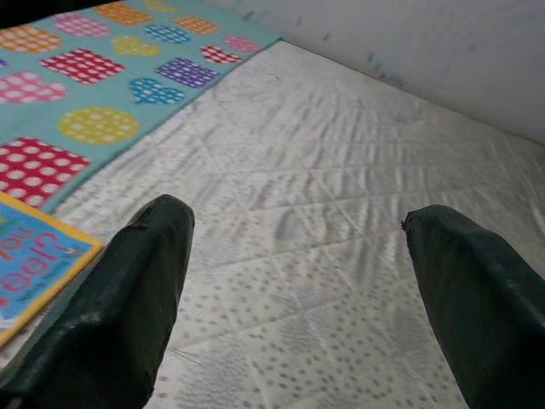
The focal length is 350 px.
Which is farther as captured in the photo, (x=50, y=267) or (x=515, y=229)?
(x=515, y=229)

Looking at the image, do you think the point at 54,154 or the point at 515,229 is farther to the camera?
the point at 515,229

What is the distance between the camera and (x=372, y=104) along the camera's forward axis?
113.4 centimetres

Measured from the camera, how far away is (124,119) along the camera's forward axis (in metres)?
0.702

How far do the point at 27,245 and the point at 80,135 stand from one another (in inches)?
10.31

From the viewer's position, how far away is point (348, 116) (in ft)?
3.308

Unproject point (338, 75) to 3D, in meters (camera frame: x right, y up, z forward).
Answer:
(0.236, 0.458, 1.253)

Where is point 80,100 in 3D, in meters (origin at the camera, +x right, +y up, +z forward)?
(-0.395, 0.207, 0.710)

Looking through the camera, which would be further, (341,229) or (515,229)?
(515,229)

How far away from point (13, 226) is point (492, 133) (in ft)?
4.639

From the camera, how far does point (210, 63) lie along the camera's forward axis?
1012mm

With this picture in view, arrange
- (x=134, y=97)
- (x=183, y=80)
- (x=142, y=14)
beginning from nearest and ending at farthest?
(x=134, y=97), (x=183, y=80), (x=142, y=14)

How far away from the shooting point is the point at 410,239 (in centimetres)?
10.4

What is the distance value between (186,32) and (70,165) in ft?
2.416

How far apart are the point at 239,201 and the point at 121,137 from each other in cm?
26.1

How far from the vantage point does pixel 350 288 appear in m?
0.539

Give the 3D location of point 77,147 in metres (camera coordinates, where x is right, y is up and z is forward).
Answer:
(-0.341, 0.094, 0.602)

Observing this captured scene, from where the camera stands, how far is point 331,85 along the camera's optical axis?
115.3 cm

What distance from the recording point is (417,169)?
0.890 metres

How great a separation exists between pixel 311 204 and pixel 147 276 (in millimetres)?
603

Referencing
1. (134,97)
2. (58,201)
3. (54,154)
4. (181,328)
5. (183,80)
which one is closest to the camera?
(181,328)

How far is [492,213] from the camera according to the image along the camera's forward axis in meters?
0.837

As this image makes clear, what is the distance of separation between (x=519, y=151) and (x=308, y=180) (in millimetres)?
910
